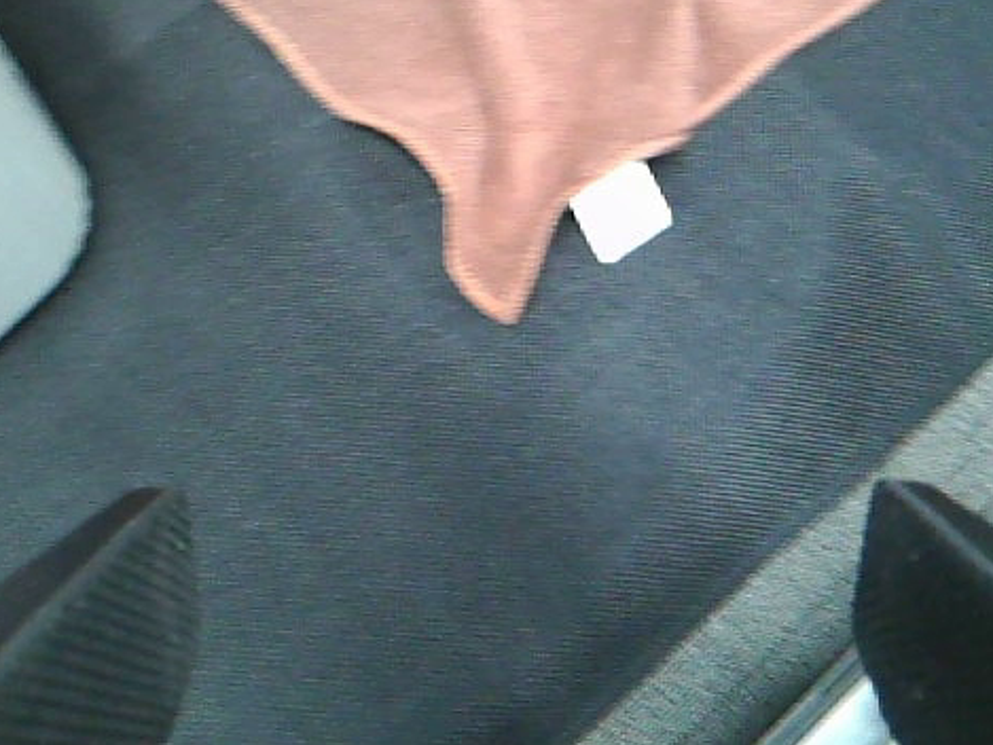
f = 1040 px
sideways move to the rust-brown towel at 526,1 = right: 5 millimeters
Tool tip up/down in camera frame to the rust-brown towel at 526,1 = up
